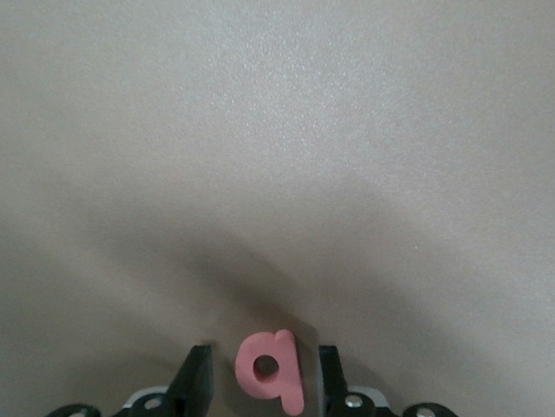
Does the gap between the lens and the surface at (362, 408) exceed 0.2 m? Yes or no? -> No
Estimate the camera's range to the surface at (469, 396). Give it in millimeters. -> ~158 mm
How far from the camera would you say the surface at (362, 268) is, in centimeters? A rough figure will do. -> ~16 cm
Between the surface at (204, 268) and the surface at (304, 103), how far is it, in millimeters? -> ~75 mm
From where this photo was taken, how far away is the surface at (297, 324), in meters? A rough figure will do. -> ~0.16 m
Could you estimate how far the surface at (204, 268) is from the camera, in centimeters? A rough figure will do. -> ~16 cm
